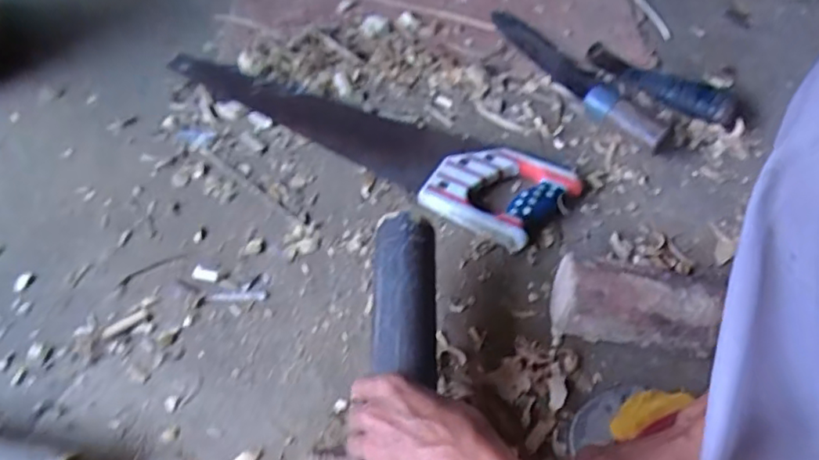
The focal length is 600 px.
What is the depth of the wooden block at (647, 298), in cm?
55.1
